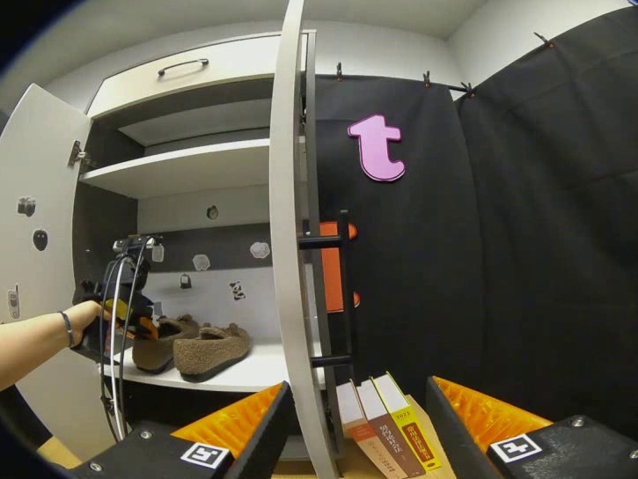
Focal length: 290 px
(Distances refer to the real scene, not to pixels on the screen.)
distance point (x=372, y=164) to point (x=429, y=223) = 26 cm
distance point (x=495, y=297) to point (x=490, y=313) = 7 cm
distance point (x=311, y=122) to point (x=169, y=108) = 34 cm
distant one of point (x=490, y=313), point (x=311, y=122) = point (x=490, y=313)
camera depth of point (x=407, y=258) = 78 cm
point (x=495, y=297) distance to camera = 77 cm
